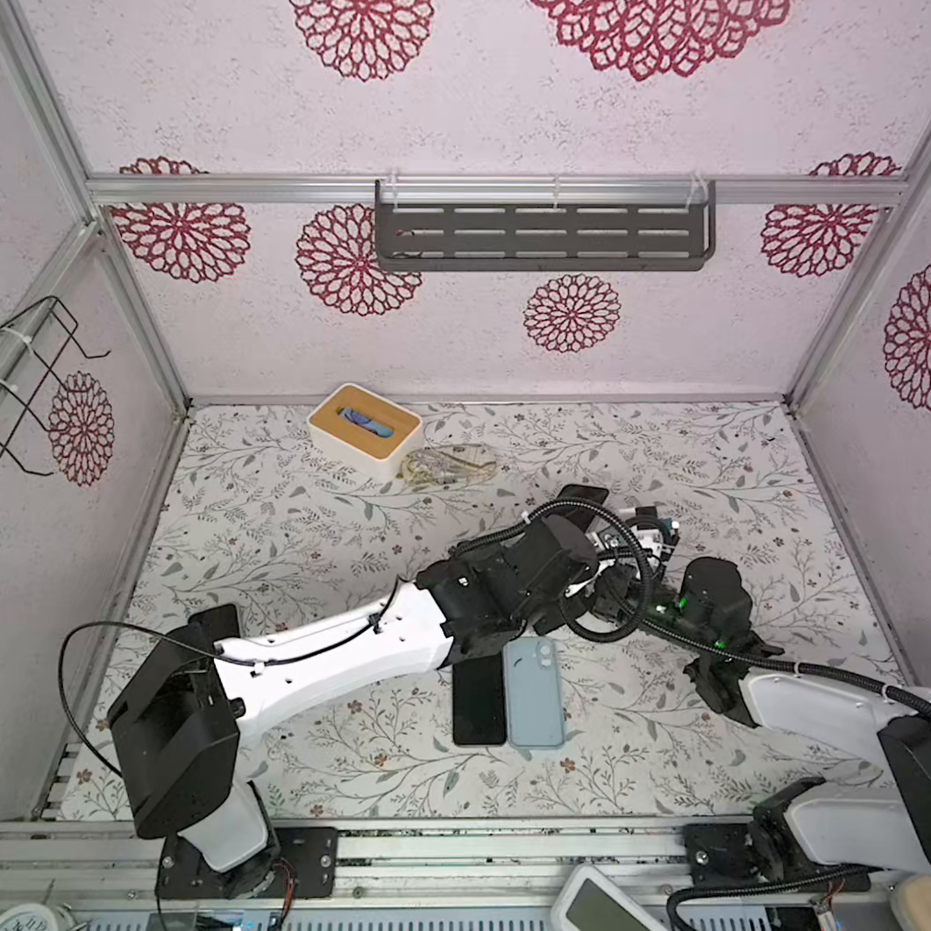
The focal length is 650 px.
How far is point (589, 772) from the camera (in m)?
0.824
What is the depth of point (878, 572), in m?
1.054
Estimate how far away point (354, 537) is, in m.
1.042
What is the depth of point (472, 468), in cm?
110.5
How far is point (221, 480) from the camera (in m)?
1.120
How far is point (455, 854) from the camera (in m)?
0.774
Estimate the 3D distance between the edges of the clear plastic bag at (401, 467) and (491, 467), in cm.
15.1
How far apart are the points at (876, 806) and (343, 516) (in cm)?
78.3
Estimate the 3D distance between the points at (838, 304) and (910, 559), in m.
0.434
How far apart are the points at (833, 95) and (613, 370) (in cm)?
53.5
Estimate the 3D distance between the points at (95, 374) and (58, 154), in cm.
30.4
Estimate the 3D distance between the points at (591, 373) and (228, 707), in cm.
98.1
